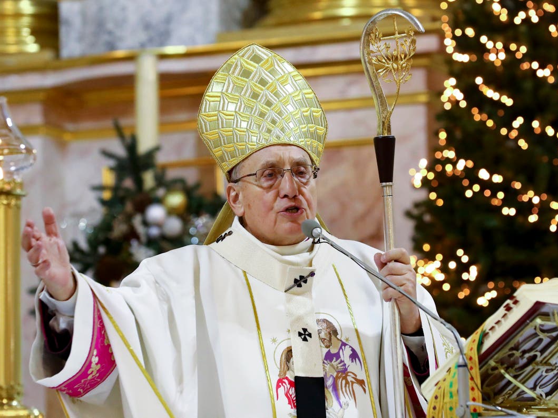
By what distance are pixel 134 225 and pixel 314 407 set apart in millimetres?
5859

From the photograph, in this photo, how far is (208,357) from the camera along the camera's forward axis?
6836 mm

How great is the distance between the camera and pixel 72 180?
14.9 meters

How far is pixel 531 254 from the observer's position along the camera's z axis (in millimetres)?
10969

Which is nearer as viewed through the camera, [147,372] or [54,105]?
[147,372]

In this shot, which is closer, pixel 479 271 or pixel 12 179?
pixel 12 179

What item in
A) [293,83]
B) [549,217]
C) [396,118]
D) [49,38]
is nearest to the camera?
[293,83]

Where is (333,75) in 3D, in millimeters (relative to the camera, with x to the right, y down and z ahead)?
(354, -863, 13485)

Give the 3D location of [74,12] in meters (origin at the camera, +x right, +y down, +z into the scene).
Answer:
(-1.45, -1.39, 14.77)

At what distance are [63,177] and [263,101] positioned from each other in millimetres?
7477

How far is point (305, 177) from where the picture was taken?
7.28 m

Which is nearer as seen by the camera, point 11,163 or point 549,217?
point 11,163

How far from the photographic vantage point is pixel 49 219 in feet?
18.7

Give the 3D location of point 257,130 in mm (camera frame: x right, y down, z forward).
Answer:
(-77, -280, 7410)

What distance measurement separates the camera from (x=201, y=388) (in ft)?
22.1

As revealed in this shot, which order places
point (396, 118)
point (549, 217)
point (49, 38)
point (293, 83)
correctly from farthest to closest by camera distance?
point (49, 38), point (396, 118), point (549, 217), point (293, 83)

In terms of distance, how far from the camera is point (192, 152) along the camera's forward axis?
14523 mm

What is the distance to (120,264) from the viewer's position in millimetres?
12007

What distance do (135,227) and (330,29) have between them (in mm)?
2036

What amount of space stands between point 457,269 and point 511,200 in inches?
18.8

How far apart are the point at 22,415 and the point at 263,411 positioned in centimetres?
93

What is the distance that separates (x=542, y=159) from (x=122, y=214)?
271 cm

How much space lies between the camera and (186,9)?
14148 millimetres
